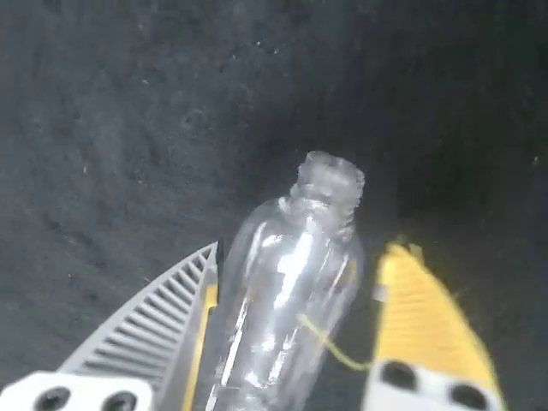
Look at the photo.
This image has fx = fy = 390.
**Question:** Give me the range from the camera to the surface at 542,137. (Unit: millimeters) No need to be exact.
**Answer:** 124 mm

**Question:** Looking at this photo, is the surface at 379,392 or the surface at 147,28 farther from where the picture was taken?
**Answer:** the surface at 147,28

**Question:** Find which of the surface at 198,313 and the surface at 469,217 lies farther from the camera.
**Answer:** the surface at 469,217

